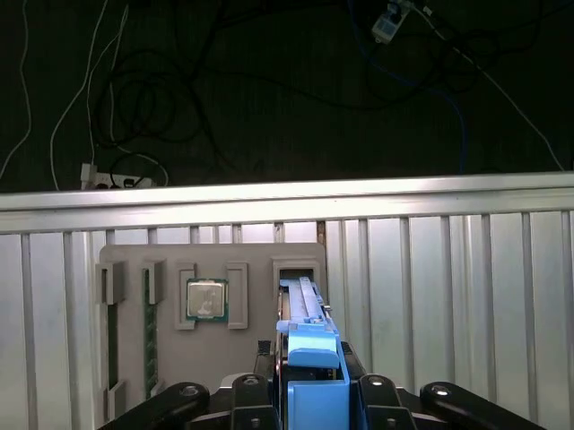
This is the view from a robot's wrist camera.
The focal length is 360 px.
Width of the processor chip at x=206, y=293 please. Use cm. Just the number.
3.4

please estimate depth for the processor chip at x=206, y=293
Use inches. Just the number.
12.3

